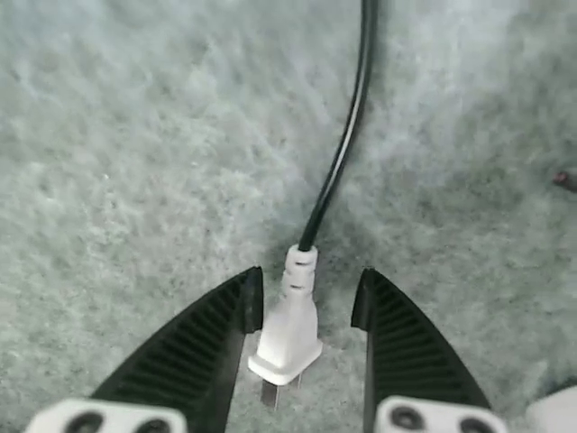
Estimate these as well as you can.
- Determine whether pixel (463, 386) is positioned farther from the camera than the white two-prong plug at (288, 329). Return a boolean.
- false
- How far away from the viewer does pixel (348, 118) sit? Use a full sentence.
- The camera is separated from pixel (348, 118) by 10.3cm.
- Which is nearer to us in this shot, pixel (447, 405) or pixel (46, 137)? Use a full sentence.
- Between pixel (46, 137) and pixel (447, 405), the nearer to the camera turns out to be pixel (447, 405).
- How much distance separates the camera from pixel (386, 173)? Use a full sentence.
- The depth of pixel (386, 173) is 11.1cm.
- Pixel (335, 219) is how far from the camera? Use a full sentence.
- By my estimate, pixel (335, 219) is 11.8cm from the camera.
